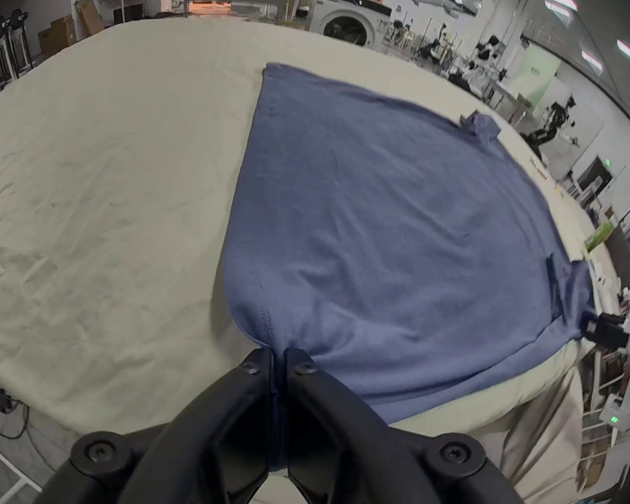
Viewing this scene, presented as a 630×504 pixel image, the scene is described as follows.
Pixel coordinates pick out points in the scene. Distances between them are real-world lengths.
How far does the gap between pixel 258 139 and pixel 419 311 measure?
8.80 inches

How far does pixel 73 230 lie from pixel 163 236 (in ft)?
0.27

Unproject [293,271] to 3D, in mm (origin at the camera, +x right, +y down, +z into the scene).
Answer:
(-15, 14, 172)

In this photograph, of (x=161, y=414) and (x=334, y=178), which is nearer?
(x=161, y=414)

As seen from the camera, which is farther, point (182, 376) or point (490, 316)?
point (490, 316)

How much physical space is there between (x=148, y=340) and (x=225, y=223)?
0.10 metres

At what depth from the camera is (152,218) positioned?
16.0 centimetres

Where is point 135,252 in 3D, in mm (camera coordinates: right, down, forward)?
(-128, 1, 146)

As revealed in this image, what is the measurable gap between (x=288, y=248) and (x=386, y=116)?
1.008 ft

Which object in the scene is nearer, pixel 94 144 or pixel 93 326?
pixel 93 326

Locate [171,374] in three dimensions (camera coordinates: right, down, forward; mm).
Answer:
(-88, 79, 126)

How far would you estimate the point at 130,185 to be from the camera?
164mm

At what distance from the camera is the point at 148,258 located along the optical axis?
148mm

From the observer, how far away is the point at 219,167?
0.664ft

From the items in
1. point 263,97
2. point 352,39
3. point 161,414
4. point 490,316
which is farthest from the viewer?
point 352,39

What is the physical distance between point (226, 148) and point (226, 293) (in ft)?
0.48

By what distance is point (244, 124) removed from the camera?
0.24 m

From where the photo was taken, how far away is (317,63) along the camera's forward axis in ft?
1.44

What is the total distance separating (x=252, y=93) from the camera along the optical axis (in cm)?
28.7

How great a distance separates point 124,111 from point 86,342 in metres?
0.27

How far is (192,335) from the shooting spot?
0.463ft

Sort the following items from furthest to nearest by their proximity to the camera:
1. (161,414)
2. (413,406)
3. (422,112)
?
1. (422,112)
2. (413,406)
3. (161,414)

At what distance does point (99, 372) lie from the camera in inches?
4.15
